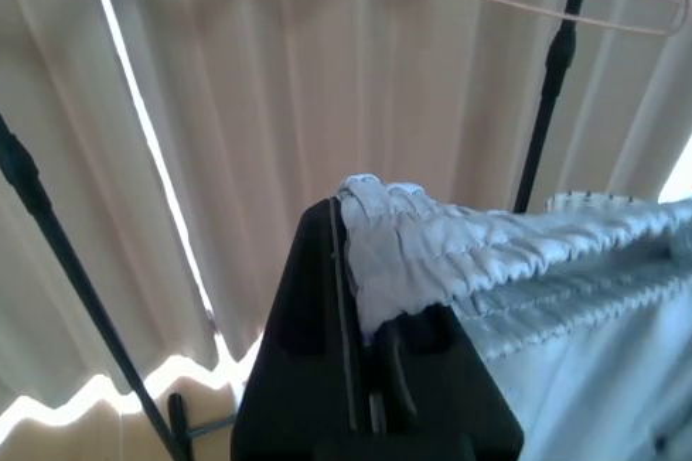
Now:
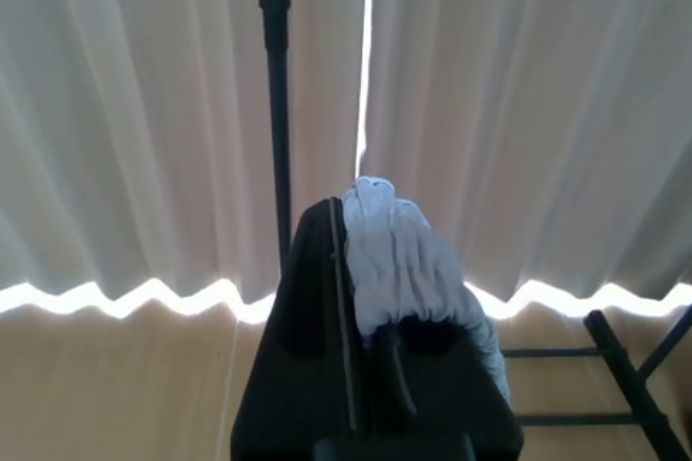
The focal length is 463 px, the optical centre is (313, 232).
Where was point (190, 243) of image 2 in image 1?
[46, 356]
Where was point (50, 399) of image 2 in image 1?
out of view
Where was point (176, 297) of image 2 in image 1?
[49, 410]
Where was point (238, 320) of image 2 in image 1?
[120, 413]
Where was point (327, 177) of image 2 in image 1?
[164, 263]
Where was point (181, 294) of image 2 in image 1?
[54, 406]
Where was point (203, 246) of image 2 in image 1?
[61, 354]
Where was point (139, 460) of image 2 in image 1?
out of view
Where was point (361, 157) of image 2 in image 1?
[189, 239]
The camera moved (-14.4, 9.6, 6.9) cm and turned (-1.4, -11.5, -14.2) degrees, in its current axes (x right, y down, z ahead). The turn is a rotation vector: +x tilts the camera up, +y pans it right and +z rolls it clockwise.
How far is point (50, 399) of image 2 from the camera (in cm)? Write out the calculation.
Match in image 1: out of view, so can't triangulate
Depth by eye ≈ 97.1 cm
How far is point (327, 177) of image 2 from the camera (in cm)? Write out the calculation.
Match in image 1: (164, 263)
Lens distortion: small
Corrected for the turn = (164, 263) rotated by (1.4, 11.5, 14.2) degrees = (259, 226)
Parallax in x = 259 - 327 = -68 px
Pixels from centre = 259 - 313 = -54 px
Depth = (focal length * move right - pixels from centre * move ahead) / parallax = (463 * (-14.4) - (-54) * 6.9) / (-68) = (-6667.2 - (-372.6)) / (-68) = -6294.6 / (-68) = 92.6 cm
